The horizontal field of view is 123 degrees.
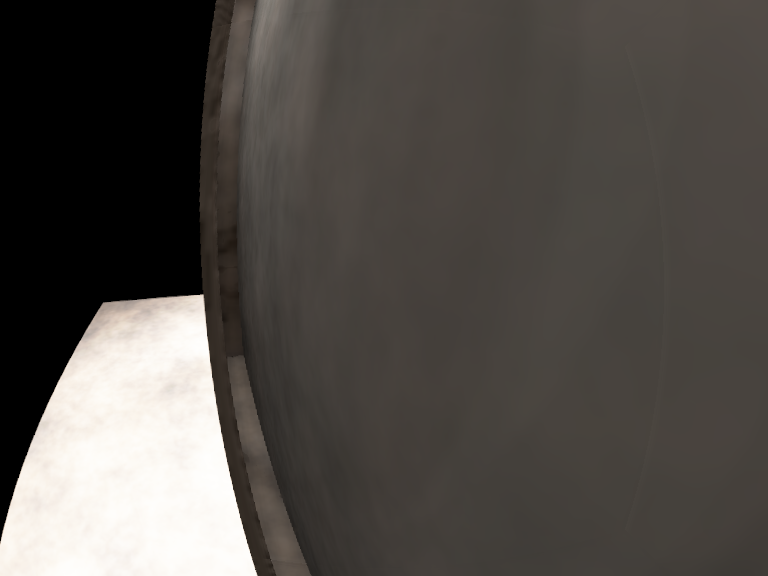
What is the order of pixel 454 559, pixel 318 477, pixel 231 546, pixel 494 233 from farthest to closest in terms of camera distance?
pixel 231 546 → pixel 318 477 → pixel 454 559 → pixel 494 233

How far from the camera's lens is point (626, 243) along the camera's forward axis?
0.219ft

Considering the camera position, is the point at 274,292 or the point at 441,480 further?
the point at 274,292

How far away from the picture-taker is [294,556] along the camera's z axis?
0.679m

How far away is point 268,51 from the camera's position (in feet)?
1.792

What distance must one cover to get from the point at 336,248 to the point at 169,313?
77.73 inches

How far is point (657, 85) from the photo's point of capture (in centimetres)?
5.2

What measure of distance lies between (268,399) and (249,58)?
1055 mm

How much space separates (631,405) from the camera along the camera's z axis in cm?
6.6

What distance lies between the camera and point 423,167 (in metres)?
0.138

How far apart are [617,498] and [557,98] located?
4.16 inches

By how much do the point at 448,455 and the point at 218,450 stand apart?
1.099 meters

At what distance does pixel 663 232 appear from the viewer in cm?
5.8

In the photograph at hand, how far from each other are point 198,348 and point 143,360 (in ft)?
0.914

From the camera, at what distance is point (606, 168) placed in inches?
2.71

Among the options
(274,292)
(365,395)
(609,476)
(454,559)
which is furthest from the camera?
(274,292)

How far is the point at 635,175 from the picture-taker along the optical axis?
62 millimetres

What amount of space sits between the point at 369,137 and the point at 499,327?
12.7 cm

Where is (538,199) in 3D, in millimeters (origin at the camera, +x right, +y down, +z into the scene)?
(42, -24, 89)

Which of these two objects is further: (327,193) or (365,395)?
(327,193)

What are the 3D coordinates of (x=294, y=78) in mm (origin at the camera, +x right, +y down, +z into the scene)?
(-100, -234, 342)

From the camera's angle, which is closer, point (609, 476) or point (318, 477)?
point (609, 476)

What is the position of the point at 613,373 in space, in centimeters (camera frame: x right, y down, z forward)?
(5.5, 2.0, 7.1)
